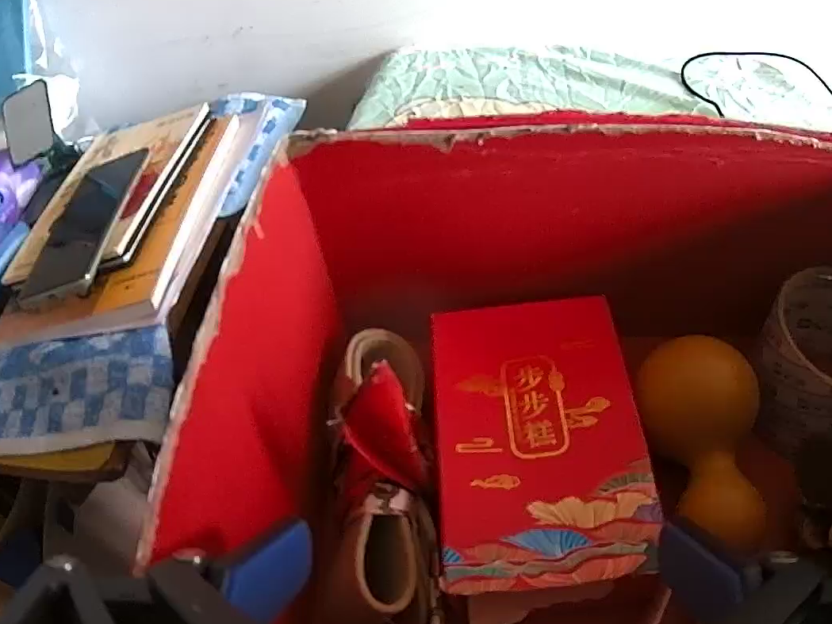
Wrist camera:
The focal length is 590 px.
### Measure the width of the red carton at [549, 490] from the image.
~0.080 metres.

